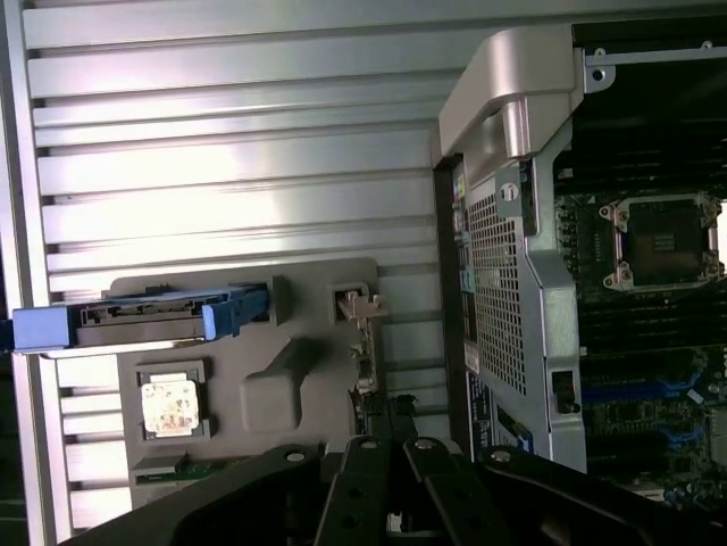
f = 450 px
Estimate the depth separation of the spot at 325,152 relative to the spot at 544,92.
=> The spot at 325,152 sits 164mm further back.
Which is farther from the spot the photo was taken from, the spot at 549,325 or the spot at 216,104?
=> The spot at 216,104 is the farther one.
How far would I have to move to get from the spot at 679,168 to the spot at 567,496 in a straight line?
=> 363mm
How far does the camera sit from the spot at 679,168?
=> About 352mm.
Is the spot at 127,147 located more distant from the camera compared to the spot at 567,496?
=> Yes
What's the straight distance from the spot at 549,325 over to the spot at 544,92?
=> About 107mm, straight-line.
